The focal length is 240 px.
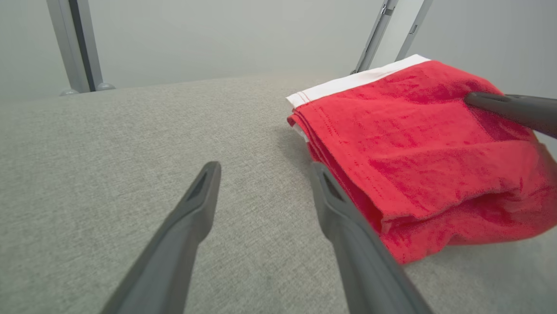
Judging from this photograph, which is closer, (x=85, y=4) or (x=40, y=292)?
(x=40, y=292)

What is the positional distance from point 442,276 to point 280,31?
735mm

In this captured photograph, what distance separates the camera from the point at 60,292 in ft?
0.34

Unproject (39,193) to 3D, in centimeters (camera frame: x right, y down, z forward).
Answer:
(-14.9, 2.3, 13.8)

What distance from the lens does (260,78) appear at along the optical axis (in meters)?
0.39

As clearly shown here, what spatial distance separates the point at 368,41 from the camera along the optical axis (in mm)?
1011

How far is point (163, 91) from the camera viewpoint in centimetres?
29.2

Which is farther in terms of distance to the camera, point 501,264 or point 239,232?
point 501,264

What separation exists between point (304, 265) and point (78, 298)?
0.374ft

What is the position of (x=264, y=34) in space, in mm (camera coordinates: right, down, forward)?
(-41, -362, 688)

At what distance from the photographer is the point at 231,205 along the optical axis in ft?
0.53

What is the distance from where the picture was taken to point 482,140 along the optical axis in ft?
0.58

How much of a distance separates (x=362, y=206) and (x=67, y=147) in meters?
0.23

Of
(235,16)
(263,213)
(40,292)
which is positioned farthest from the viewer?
(235,16)

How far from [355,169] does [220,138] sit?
12.1cm

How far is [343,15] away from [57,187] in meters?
0.95

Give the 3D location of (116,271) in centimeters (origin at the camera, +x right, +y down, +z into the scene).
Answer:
(-8.1, 5.8, 11.5)

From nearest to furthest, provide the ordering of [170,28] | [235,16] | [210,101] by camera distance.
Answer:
[210,101] → [170,28] → [235,16]

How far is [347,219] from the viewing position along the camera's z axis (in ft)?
0.25

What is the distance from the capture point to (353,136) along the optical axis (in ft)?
0.62

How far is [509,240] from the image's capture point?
16.3 centimetres

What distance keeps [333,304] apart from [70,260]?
0.456 ft

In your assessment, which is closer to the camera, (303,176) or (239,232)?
(239,232)
